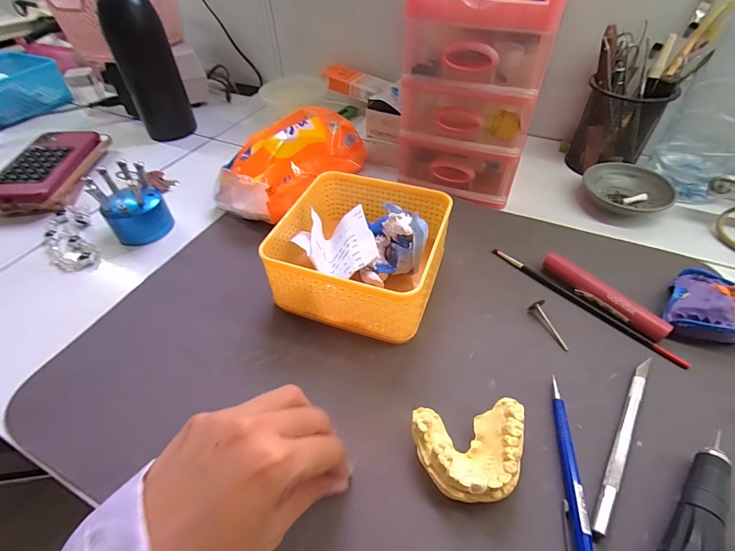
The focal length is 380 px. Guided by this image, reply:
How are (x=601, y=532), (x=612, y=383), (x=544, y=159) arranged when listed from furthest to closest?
(x=544, y=159), (x=612, y=383), (x=601, y=532)

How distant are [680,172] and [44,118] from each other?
0.896 m

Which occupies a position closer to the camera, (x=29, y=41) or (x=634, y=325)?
(x=634, y=325)

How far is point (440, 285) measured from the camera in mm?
341

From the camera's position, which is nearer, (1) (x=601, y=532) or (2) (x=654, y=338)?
(1) (x=601, y=532)

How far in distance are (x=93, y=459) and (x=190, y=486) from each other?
147 mm

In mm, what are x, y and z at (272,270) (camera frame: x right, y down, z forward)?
(-74, -4, 291)

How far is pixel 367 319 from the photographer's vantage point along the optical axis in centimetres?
29.1

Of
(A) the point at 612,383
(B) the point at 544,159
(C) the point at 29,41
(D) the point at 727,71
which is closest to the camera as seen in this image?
(A) the point at 612,383

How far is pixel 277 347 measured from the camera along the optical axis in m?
0.307

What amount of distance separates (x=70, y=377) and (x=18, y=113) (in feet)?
1.801

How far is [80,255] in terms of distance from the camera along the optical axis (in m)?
0.374

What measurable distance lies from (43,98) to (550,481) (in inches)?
33.77

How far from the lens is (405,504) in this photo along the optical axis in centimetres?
22.5

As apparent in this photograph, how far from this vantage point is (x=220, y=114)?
625 mm

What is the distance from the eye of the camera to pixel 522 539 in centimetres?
21.2

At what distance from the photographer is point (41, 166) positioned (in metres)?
0.443

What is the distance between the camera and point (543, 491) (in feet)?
0.749

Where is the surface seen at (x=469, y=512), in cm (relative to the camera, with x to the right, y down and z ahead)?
(6.0, 14.0, 22.3)

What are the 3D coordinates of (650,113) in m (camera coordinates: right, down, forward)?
(0.310, -0.178, 0.411)

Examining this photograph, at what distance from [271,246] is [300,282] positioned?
1.62 inches

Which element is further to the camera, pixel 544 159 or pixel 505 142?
pixel 544 159

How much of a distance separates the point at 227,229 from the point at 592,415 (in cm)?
37.2
